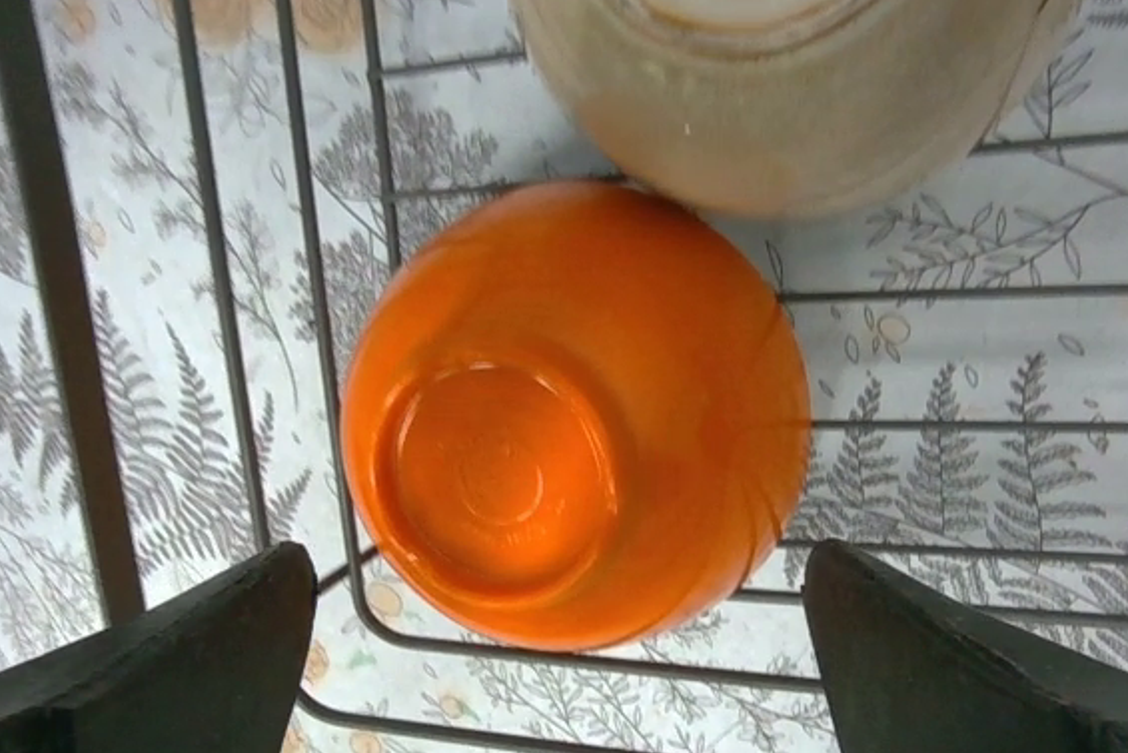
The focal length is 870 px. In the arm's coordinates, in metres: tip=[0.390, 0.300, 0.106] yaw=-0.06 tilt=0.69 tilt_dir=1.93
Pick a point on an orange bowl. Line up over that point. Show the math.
Orange bowl: pixel (567, 412)
Spot straight below the gripper: (593, 520)
Gap right in the image: about -0.004 m
Gap up in the image: about 0.021 m
Image right, in the arm's axes = (cos(yaw), sin(yaw)) = (cos(-0.06), sin(-0.06)) = (0.998, -0.060)
Image up, in the arm's axes = (-sin(yaw), cos(yaw)) = (0.060, 0.998)
Move = gap right * image right + gap up * image up = -0.004 * (0.998, -0.060) + 0.021 * (0.060, 0.998) = (-0.003, 0.021) m
Goal = tip + move = (0.390, 0.300) + (-0.003, 0.021) = (0.387, 0.321) m
Length of the move = sqrt((-0.003)^2 + 0.021^2) = 0.021 m
Lined up already (within 0.02 m)? 0.021 >= 0.02, so no
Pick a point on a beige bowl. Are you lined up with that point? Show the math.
Beige bowl: pixel (787, 62)
Spot straight below the gripper: (593, 520)
Gap right in the image: about 0.033 m
Gap up in the image: about 0.079 m
Image right, in the arm's axes = (cos(yaw), sin(yaw)) = (cos(-0.06), sin(-0.06)) = (0.998, -0.060)
Image up, in the arm's axes = (-sin(yaw), cos(yaw)) = (0.060, 0.998)
Move = gap right * image right + gap up * image up = 0.033 * (0.998, -0.060) + 0.079 * (0.060, 0.998) = (0.038, 0.077) m
Goal = tip + move = (0.390, 0.300) + (0.038, 0.077) = (0.428, 0.377) m
Length of the move = sqrt(0.038^2 + 0.077^2) = 0.086 m
Lined up (within 0.02 m)? 0.086 >= 0.02, so no
